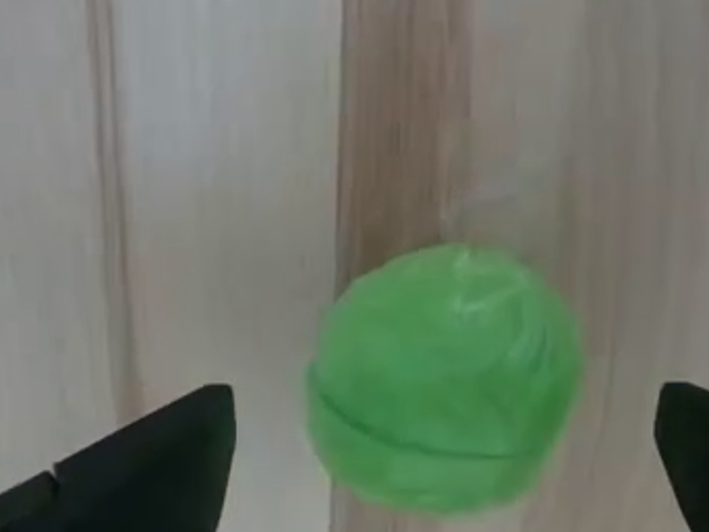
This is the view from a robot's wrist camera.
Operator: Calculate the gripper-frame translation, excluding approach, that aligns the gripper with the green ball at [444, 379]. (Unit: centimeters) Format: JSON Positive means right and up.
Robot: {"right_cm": -0.2, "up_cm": 0.8}
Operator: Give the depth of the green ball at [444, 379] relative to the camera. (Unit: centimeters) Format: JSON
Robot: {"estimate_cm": 10.5}
